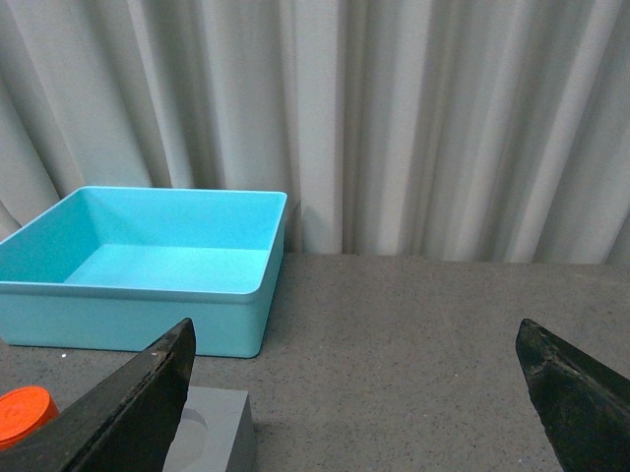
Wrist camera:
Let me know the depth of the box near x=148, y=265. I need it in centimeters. 58.1 cm
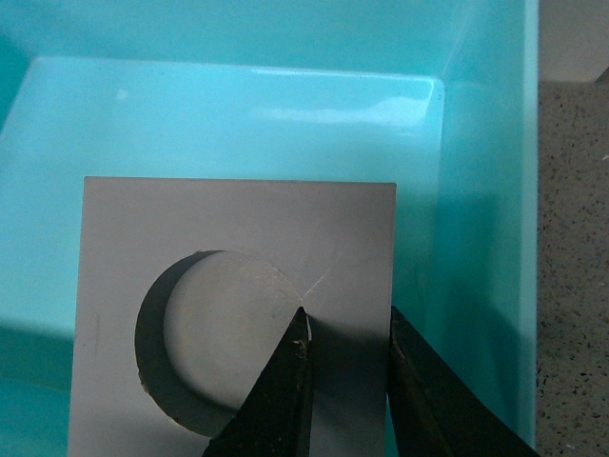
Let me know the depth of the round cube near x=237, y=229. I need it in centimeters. 10.0 cm
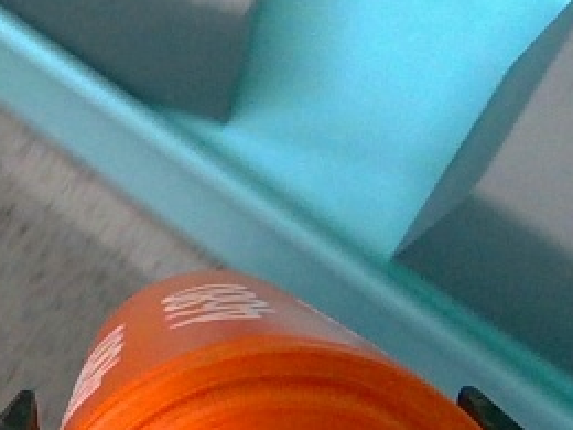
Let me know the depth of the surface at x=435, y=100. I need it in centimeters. 31.2 cm
